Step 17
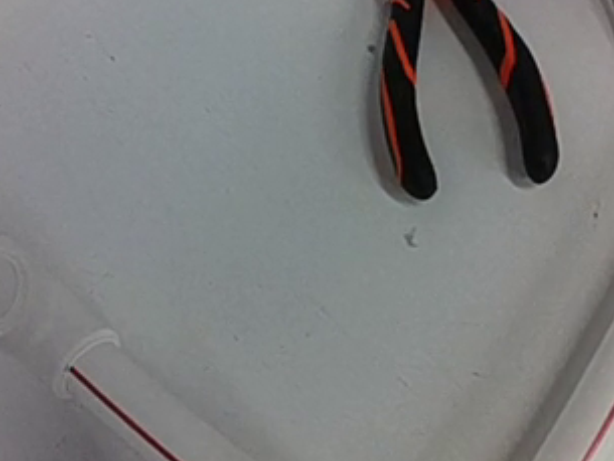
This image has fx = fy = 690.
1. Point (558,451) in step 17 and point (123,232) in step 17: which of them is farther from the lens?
point (123,232) in step 17
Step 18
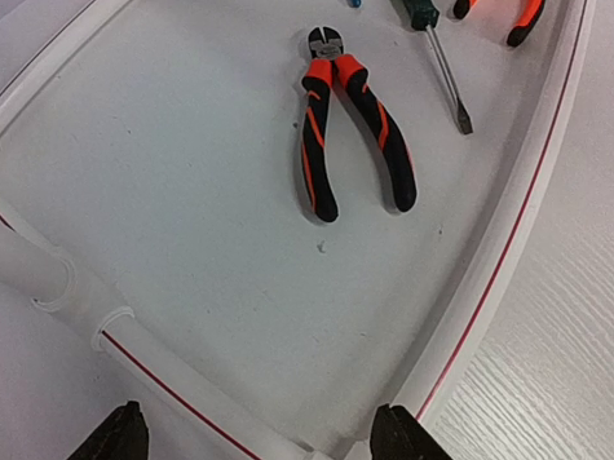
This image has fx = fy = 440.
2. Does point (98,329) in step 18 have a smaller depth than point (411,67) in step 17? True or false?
true
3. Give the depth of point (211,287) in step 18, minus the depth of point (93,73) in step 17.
-0.057 m
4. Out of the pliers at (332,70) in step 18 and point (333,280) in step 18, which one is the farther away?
the pliers at (332,70) in step 18
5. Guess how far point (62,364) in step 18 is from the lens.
approximately 0.242 m
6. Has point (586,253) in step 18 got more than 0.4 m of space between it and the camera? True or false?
false
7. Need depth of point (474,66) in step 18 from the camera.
approximately 0.307 m
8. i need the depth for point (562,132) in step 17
approximately 0.265 m
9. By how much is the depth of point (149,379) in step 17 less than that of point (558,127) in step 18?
0.041 m
